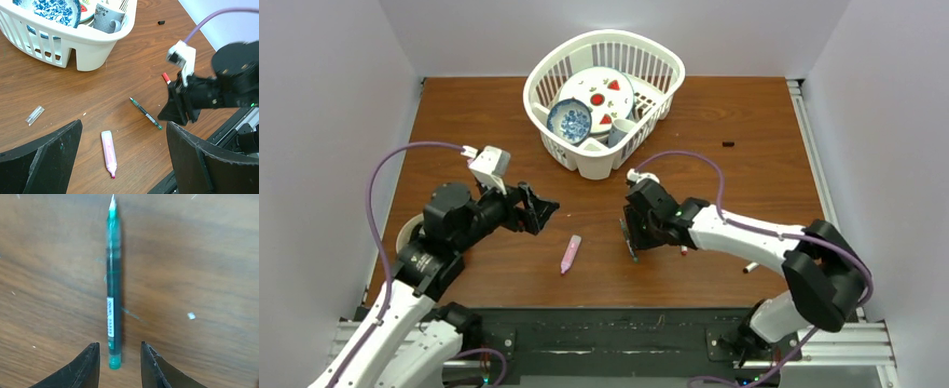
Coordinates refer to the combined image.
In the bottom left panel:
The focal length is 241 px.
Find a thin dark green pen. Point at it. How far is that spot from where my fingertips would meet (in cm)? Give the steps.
Where the fingertips would meet: pixel (119, 348), depth ≈ 14.9 cm
Thin dark green pen: pixel (112, 285), depth ≈ 16.7 cm
Forward = object depth - fingertip depth = 16.7 - 14.9 = 1.8 cm
Right of the fingertips ≈ -0.5 cm
Down from the fingertips ≈ -4.1 cm
Total distance = √(forward² + right² + down²) = √(1.8² + (-0.5)² + (-4.1)²) = 4.5 cm
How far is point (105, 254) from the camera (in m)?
0.166
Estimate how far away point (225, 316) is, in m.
0.167
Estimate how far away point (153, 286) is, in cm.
16.9
